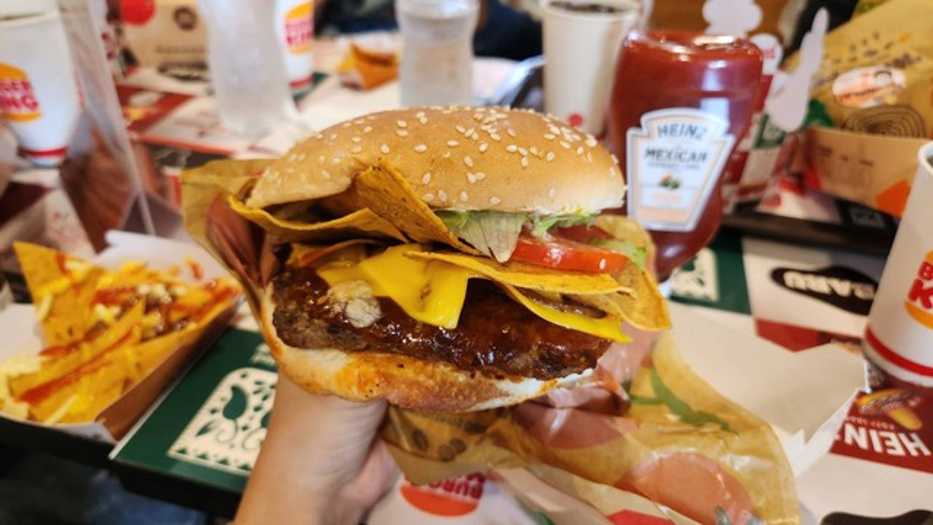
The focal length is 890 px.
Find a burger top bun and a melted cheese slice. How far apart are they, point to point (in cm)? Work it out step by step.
Burger top bun: pixel (454, 161), depth ≈ 28.6 cm
Melted cheese slice: pixel (446, 289), depth ≈ 27.7 cm
Difference in the image plane ≈ 4.1 cm
Depth difference = 28.6 − 27.7 = 0.9 cm
Distance = √(difference in the image plane² + depth difference²) = √(4.1² + 0.9²) = 4.2 cm
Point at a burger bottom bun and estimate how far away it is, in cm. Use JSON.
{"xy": [400, 376], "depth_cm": 28.5}
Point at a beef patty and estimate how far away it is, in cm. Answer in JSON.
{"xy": [462, 344], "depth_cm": 28.2}
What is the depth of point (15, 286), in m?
0.369
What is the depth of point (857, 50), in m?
0.417
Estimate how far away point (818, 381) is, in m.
0.319
